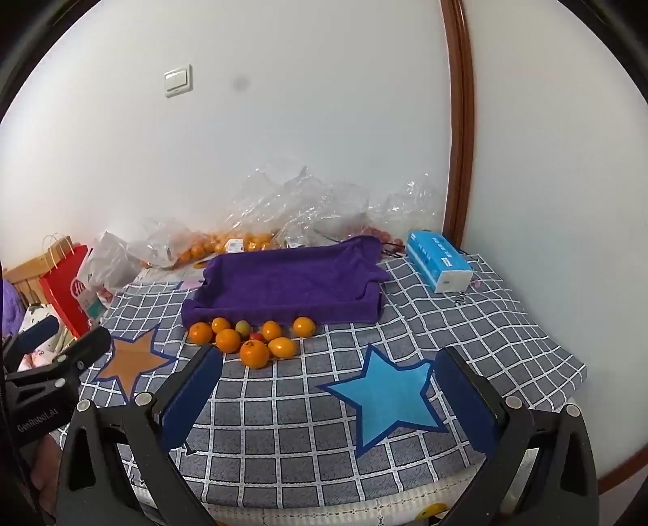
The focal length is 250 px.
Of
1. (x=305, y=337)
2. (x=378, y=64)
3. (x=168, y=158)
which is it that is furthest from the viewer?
(x=168, y=158)

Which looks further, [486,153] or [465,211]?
[465,211]

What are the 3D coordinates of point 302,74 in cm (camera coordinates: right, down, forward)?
(-6.7, -51.9, 48.5)

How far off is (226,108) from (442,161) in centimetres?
63.5

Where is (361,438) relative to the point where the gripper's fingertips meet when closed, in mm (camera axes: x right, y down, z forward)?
(38, 154, 115)

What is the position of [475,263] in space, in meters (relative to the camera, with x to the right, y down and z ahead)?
(0.380, -0.031, 0.566)

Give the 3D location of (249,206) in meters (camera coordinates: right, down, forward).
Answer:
(-0.203, -0.180, 0.608)

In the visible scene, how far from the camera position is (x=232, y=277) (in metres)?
0.53

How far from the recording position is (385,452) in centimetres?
22.7

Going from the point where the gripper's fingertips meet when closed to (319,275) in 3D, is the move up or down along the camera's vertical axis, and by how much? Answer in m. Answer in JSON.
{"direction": "up", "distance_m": 0.036}

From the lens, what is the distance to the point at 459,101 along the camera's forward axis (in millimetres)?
506

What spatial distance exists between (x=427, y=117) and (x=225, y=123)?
0.56 metres

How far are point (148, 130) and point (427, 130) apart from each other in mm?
813

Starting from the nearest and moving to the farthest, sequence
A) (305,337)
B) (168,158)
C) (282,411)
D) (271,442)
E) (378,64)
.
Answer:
(271,442) → (282,411) → (305,337) → (378,64) → (168,158)

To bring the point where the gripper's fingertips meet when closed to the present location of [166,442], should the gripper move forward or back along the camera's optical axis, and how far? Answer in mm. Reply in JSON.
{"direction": "back", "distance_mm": 77}

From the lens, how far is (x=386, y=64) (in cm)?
48.0

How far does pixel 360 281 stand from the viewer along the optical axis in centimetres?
47.1

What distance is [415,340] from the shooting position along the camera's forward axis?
35.4cm

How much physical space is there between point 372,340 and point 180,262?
535 millimetres

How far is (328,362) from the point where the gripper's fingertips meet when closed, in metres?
0.23

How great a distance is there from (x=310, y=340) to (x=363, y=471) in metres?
0.22

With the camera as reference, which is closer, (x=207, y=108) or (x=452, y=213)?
(x=207, y=108)

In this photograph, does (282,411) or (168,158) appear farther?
(168,158)

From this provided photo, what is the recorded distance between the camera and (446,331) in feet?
1.21

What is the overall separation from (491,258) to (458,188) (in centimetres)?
23.5

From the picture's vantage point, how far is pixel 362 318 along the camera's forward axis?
0.40m

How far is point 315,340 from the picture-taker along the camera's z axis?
0.38 m
